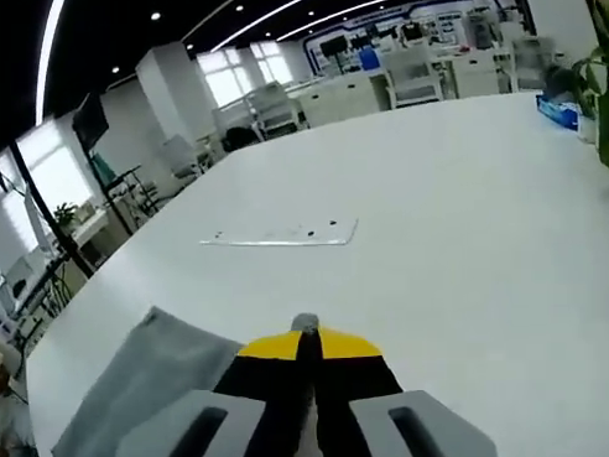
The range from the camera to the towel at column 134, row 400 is 21.0 cm.
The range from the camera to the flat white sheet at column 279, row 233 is 39.7 cm.
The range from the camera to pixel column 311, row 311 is 25.2 cm.
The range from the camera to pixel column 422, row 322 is 19.4 cm.
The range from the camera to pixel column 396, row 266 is 25.6 cm.
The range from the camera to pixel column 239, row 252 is 39.8 cm.
